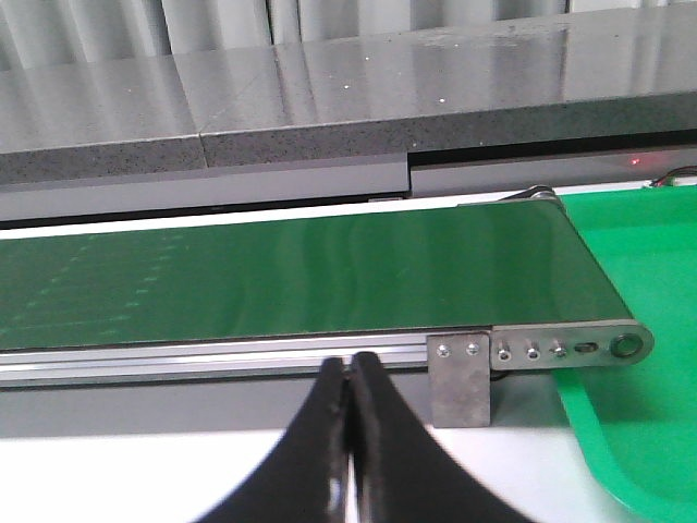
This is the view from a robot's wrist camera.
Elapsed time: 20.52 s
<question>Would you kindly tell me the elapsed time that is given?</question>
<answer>The elapsed time given is 20.52 s.</answer>
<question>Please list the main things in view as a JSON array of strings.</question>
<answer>["dark green panel", "metal frame", "bright green surface with a rounded rim", "grey stone-like slab", "white surface", "dark gripper"]</answer>
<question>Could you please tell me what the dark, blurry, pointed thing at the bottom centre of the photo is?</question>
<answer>It appears to be the gripper of the robot or hand-held device that carries the camera.</answer>
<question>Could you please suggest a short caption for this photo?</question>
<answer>Green panel in a metal frame</answer>
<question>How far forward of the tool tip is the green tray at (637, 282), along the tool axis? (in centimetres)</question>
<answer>29.0cm</answer>
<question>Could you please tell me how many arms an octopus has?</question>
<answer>An octopus has eight arms.</answer>
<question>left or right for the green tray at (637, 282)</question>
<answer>right</answer>
